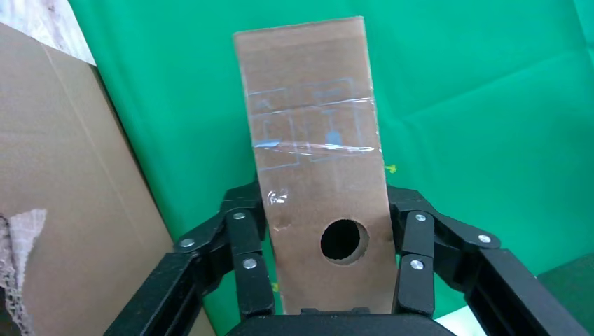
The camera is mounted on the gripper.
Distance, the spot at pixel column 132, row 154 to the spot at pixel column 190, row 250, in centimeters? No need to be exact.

Around 26 centimeters, point to point.

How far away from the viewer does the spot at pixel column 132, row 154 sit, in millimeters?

About 326 millimeters.

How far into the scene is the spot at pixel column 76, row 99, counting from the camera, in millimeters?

The camera is 261 millimeters from the spot at pixel column 76, row 99.

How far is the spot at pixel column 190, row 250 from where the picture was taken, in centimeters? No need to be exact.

Roughly 11 centimeters.

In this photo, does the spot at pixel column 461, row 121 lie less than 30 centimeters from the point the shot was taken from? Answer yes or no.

No

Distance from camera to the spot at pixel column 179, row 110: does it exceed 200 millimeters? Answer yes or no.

Yes

